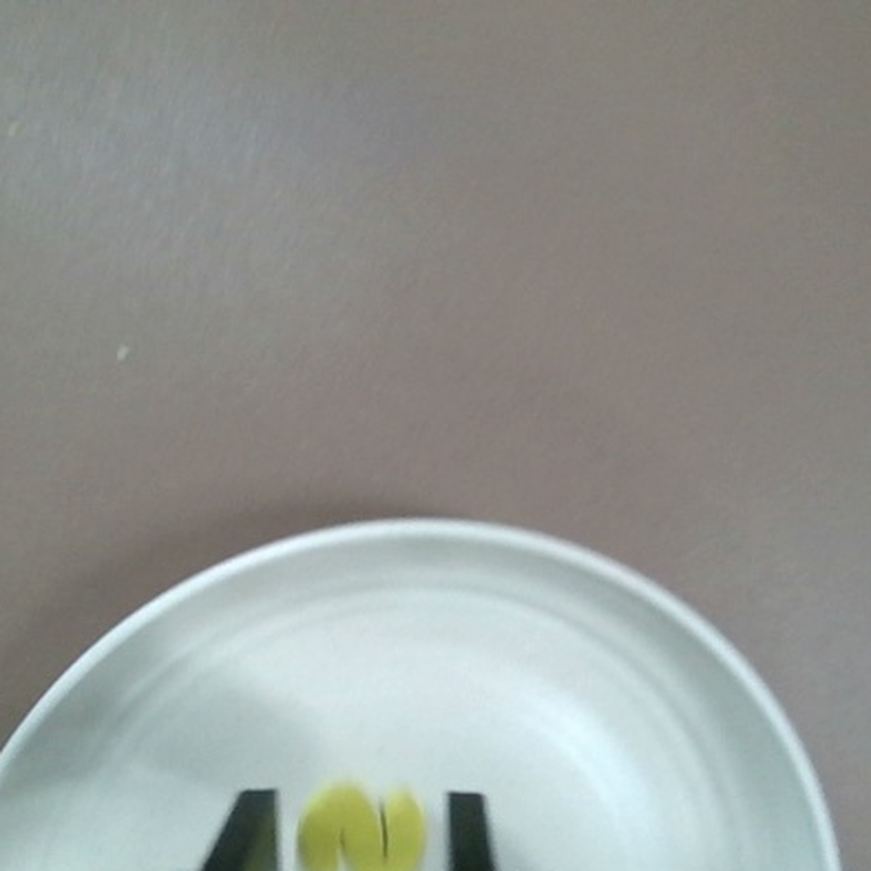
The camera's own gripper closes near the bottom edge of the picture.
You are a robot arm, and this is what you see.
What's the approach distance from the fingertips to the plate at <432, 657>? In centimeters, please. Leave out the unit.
4.1

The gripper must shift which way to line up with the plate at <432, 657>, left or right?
right

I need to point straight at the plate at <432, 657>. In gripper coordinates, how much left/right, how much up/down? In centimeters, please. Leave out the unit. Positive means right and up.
(1.4, 2.6)

